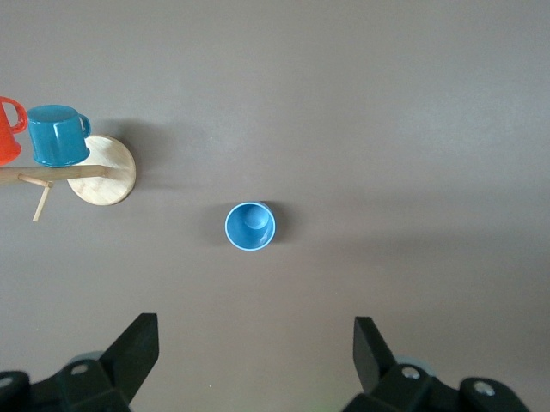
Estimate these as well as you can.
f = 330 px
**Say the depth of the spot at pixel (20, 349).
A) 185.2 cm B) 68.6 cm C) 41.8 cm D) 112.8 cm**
B

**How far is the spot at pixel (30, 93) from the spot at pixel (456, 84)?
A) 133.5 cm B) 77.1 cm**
B

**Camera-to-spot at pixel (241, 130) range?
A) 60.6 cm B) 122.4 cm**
A

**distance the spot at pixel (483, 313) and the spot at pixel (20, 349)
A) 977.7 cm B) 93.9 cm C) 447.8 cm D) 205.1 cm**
B

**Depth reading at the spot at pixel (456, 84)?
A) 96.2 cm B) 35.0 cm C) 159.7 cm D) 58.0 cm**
D

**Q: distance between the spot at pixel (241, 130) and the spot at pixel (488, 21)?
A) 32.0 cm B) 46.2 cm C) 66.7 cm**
B

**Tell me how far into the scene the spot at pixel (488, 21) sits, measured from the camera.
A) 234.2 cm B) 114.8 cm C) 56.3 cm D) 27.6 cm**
C

